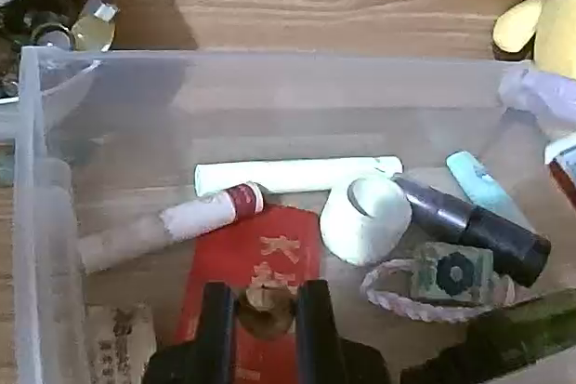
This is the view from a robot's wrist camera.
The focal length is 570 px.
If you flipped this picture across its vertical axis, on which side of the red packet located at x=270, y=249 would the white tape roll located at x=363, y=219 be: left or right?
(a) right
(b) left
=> b
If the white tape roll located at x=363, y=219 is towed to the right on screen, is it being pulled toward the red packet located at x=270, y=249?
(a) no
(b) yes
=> a
